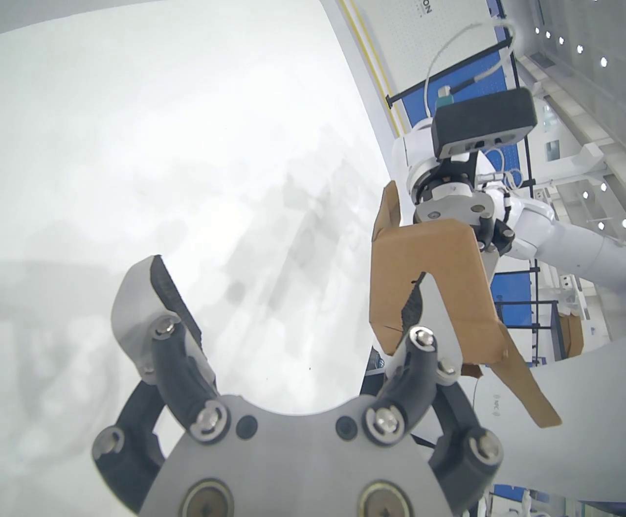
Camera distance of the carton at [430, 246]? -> Approximately 7.2 in.
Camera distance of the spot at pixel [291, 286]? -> Approximately 12.5 in.
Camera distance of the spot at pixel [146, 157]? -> Approximately 7.6 in.
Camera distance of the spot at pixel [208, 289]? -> Approximately 8.9 in.
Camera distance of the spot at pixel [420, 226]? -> Approximately 8.1 in.
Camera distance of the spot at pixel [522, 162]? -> Approximately 94.8 in.
